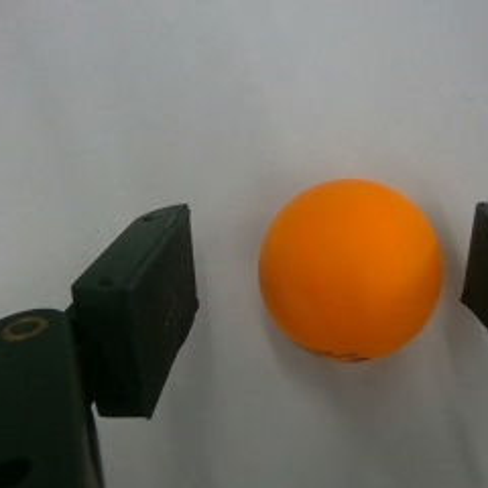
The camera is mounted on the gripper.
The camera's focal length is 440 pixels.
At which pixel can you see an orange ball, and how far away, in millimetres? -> column 350, row 269, 85 mm
